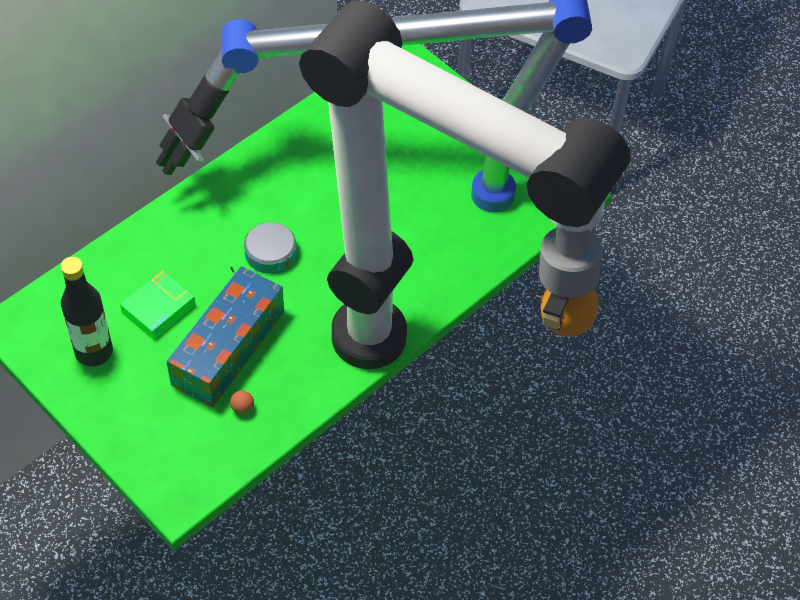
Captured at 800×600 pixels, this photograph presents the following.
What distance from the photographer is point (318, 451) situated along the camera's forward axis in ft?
10.658

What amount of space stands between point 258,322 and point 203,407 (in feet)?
0.509

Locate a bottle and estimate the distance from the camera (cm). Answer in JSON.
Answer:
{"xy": [84, 316], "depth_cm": 224.9}

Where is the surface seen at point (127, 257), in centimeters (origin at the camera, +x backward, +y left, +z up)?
(-248.1, 44.5, 6.9)

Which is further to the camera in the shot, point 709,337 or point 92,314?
point 709,337

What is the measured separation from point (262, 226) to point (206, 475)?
1.455 ft

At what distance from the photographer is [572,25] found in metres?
2.198

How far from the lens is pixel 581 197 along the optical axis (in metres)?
1.787

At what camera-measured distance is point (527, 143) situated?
1814mm

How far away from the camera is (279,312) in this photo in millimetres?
2410

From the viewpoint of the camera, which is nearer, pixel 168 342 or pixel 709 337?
pixel 168 342

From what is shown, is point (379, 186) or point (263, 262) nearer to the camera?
point (379, 186)

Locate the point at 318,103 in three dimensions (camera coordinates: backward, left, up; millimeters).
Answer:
(-2678, 144, 347)

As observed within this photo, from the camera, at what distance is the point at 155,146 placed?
2805mm

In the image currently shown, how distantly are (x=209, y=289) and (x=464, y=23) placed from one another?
599 millimetres

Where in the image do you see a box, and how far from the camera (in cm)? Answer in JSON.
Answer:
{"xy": [158, 305], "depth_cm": 239.8}

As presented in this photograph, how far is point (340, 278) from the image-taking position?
7.264 feet

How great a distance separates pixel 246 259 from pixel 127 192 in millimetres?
464

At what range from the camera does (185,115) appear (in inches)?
94.58
